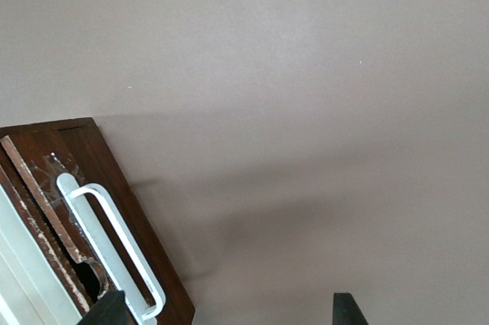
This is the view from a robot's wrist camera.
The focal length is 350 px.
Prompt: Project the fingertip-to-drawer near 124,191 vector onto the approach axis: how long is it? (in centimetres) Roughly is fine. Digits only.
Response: 37

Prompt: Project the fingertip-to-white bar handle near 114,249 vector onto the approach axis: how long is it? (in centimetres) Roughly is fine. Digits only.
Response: 24

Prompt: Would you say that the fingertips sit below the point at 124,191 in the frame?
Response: yes

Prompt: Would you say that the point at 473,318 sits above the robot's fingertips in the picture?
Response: no

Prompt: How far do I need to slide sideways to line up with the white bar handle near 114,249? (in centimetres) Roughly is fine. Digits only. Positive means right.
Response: -15

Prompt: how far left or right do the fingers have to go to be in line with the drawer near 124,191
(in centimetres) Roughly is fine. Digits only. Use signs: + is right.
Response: -18

